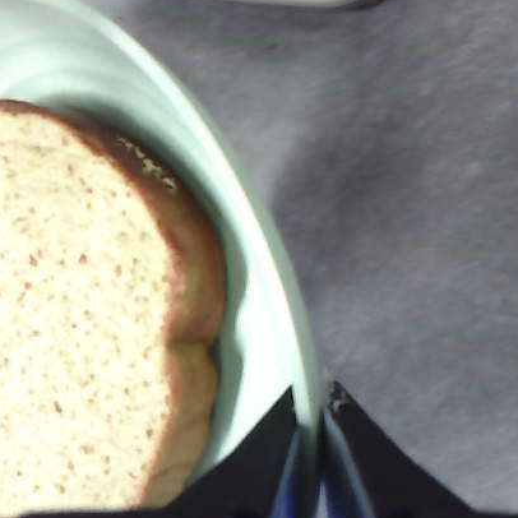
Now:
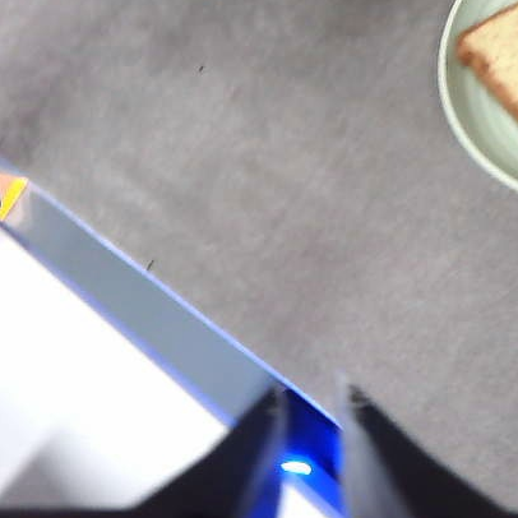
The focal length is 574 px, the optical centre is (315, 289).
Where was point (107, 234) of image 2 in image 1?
hidden
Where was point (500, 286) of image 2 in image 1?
[507, 425]
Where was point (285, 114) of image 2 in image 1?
hidden
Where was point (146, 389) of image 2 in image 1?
out of view
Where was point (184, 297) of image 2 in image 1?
hidden
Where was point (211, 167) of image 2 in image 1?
hidden
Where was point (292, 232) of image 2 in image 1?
hidden
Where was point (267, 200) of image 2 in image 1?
hidden
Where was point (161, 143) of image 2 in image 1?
hidden
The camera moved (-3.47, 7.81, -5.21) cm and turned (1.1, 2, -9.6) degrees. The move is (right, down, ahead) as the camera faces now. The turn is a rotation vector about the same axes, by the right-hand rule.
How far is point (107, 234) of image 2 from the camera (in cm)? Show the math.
Same point in image 1: hidden, so can't triangulate
Depth ≈ 42.5 cm
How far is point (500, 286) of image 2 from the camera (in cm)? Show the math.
Same point in image 1: (507, 425)
Lens distortion: small
Corrected for the turn = (507, 425) rotated by (-1.1, -2, 9.6) degrees = (460, 464)
Shift in y = 464 − 286 = 178 px
Pixels from centre = 464 − 289 = 175 px
Depth = (focal length × move down − pixels from centre × move ahead) ÷ shift = (574 × 7.81 − 175 × (-5.21)) ÷ 178 = (4482.94 − (-911.75)) ÷ 178 = 5394.69 ÷ 178 = 30.3 cm
